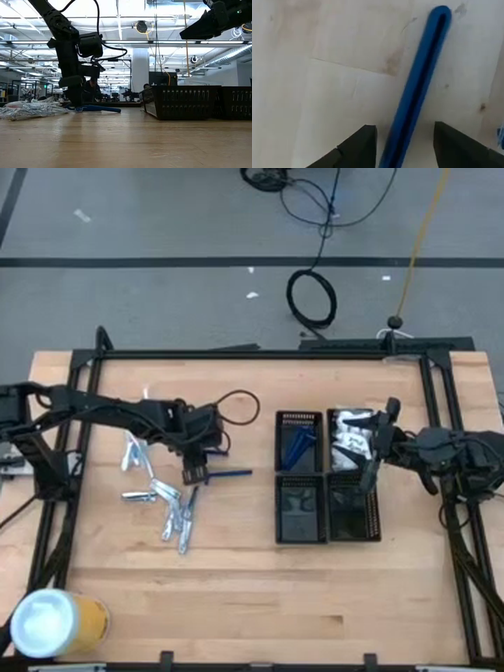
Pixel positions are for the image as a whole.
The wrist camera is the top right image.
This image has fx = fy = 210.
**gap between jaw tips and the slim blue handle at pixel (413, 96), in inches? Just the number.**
0.8

